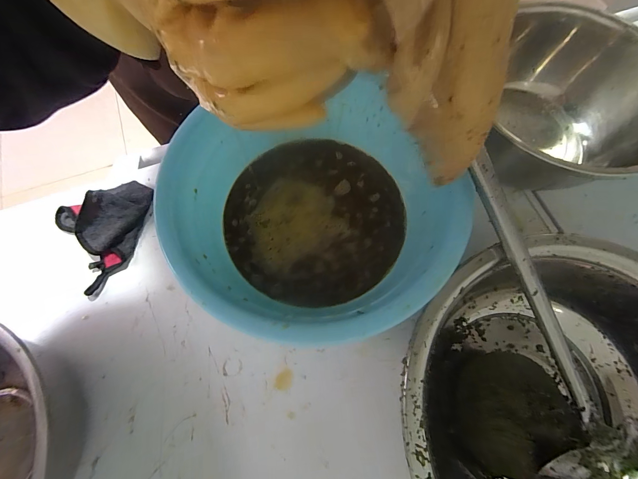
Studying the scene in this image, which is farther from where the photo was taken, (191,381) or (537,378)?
(191,381)

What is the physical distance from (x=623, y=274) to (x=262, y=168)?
454 millimetres

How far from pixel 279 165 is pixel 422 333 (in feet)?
1.003

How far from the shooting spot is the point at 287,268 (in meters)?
0.397

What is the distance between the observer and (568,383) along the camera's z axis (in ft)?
0.941

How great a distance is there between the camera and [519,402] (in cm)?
29.3

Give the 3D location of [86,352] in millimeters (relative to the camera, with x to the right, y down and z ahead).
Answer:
(-300, 145, 380)

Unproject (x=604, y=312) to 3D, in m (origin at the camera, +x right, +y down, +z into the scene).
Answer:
(0.346, 0.088, 0.356)

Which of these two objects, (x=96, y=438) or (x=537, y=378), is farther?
(x=96, y=438)

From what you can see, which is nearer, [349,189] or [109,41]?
[109,41]

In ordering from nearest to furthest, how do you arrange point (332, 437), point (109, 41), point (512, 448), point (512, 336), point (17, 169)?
point (109, 41), point (512, 448), point (332, 437), point (512, 336), point (17, 169)

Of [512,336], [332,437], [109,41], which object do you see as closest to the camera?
[109,41]

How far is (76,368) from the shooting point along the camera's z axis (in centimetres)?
37.1

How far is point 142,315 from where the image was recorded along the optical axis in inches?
15.86

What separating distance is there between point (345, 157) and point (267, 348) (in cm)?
29.8

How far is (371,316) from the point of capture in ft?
0.929

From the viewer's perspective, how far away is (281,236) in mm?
412

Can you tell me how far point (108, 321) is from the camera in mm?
399

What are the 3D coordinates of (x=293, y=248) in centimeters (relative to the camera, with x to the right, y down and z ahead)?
(-3.4, 1.3, 40.5)

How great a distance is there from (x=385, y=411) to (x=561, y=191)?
1.352 feet

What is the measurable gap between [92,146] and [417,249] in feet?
5.838

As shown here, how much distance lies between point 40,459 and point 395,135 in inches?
19.82

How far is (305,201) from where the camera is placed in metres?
0.431
